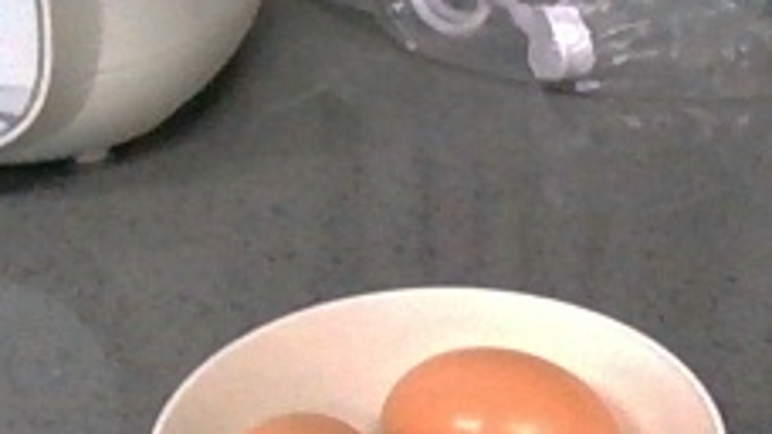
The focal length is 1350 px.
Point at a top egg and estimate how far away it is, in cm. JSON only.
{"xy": [485, 422], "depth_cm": 29.9}
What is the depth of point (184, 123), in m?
0.54
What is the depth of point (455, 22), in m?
0.60
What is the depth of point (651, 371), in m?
0.31
